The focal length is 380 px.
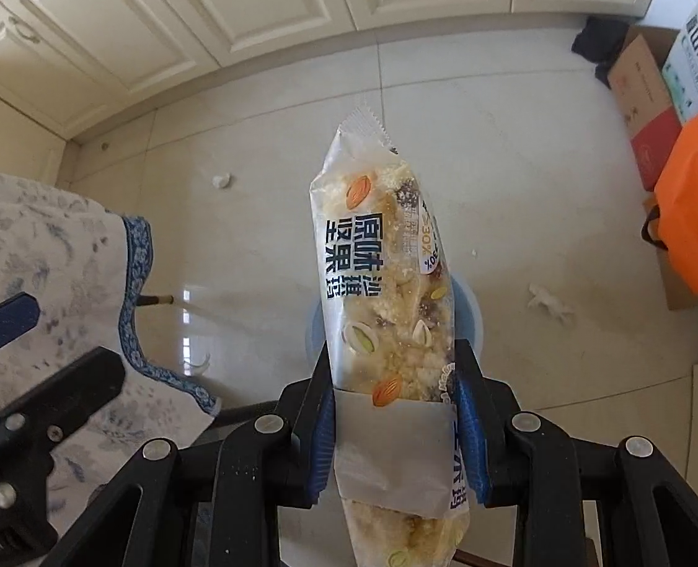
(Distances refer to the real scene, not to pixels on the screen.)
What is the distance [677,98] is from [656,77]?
0.228ft

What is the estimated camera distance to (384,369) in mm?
101

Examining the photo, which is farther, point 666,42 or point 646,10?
point 646,10

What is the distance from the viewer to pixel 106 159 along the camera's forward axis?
112.4cm

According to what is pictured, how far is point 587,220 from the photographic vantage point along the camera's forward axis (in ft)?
2.22

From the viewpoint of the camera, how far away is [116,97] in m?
0.97

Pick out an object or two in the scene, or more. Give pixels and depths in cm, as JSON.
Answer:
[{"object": "snack packet", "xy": [386, 315], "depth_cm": 10.2}]

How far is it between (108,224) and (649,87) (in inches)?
37.05

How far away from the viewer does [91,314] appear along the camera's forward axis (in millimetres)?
321

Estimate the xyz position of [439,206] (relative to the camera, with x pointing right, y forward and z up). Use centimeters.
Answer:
(18.8, 77.1, 16.0)

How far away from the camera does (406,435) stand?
10.0 cm

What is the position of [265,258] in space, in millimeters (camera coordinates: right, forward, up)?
(-192, 864, 56)

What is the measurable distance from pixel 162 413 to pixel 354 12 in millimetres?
904

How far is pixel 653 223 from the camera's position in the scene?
435mm

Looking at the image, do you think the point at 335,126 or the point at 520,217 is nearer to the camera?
the point at 520,217

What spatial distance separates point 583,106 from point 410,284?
0.91 metres

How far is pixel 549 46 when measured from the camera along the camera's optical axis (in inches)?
29.70

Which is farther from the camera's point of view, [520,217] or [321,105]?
[321,105]
